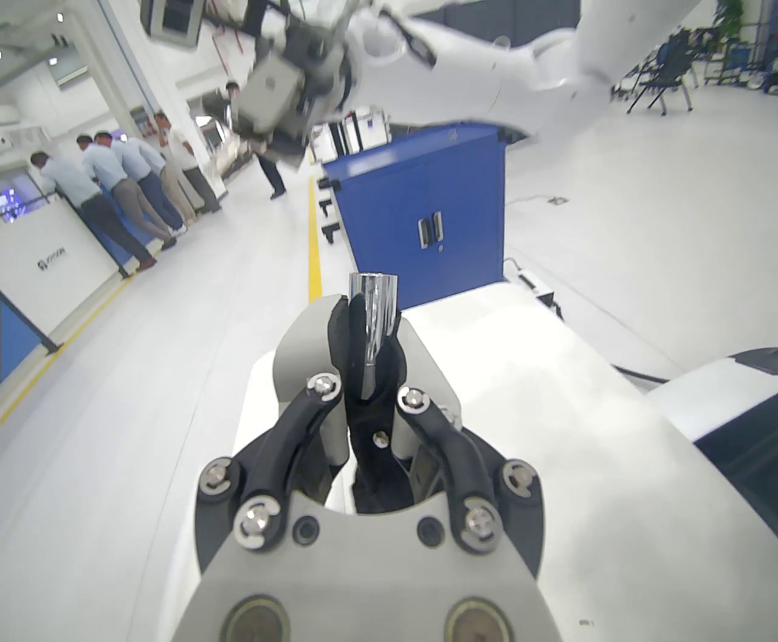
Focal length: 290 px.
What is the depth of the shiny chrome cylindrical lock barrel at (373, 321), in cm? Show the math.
Actual size ≈ 4.6 cm
Endpoints: (373, 273), (373, 391)
Size in the image = 391 − 273 = 118 px
Depth = focal length × actual size ÷ size in the image = 290 × 4.6 ÷ 118 = 11.3 cm
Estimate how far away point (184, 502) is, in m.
1.07
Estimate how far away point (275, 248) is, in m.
2.90
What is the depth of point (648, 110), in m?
3.62
